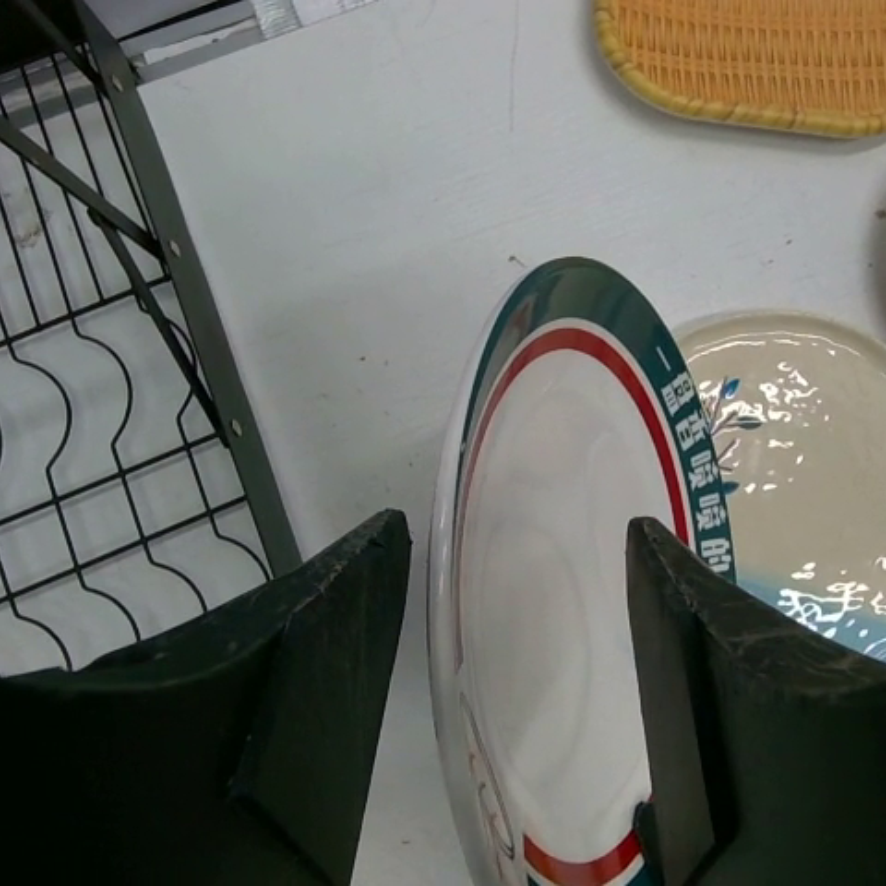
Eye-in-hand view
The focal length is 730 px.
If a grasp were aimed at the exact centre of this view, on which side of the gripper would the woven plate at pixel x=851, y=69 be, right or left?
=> right
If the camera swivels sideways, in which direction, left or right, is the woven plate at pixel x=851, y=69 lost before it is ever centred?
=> left
